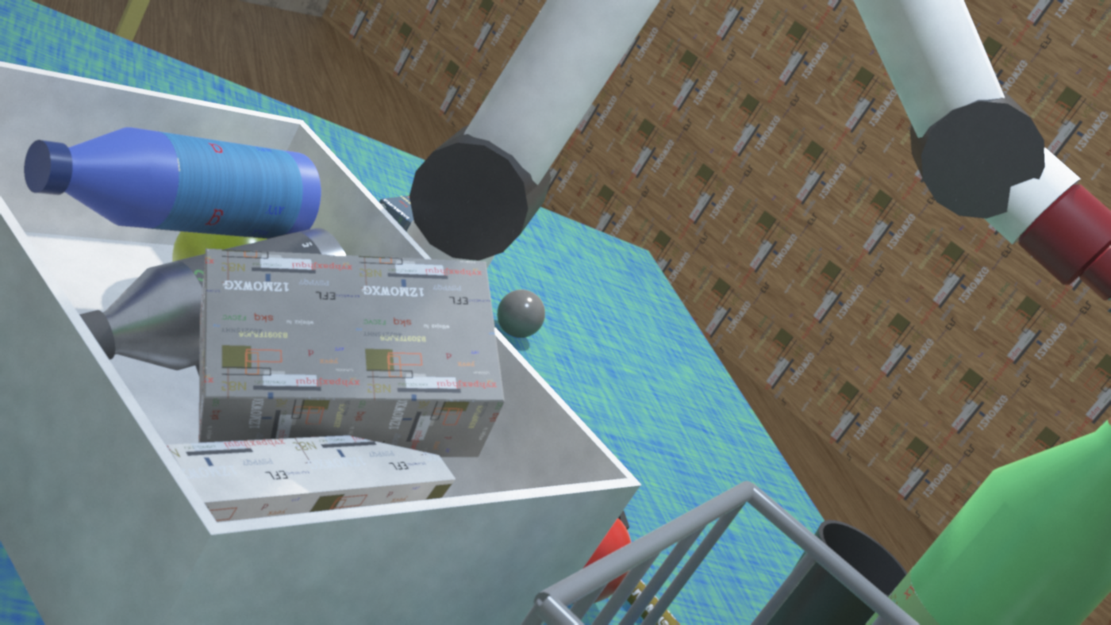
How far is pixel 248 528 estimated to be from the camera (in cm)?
53.2

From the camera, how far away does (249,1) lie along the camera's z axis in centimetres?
471.3

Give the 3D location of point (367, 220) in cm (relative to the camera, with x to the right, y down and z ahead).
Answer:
(-13.2, -6.4, 89.8)

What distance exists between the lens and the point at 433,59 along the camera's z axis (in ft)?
15.641

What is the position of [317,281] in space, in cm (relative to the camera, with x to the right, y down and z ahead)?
(-12.8, -1.6, 68.6)

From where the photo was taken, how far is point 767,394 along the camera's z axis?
4114 millimetres

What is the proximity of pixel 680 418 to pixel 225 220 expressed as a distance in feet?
1.717

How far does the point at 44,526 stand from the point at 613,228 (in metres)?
3.850

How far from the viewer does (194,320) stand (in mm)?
743

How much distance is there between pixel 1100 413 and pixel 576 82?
10.372 feet

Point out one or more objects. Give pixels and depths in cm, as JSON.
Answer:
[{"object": "ball", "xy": [520, 313], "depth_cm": 110.7}, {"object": "box", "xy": [347, 350], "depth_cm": 66.7}]

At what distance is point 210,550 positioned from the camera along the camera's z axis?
1.717ft

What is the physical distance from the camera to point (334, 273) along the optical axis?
692 mm

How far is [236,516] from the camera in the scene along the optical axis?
605 mm

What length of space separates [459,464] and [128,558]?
0.306m

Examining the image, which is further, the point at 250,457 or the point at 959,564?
the point at 959,564

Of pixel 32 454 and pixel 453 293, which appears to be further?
pixel 453 293
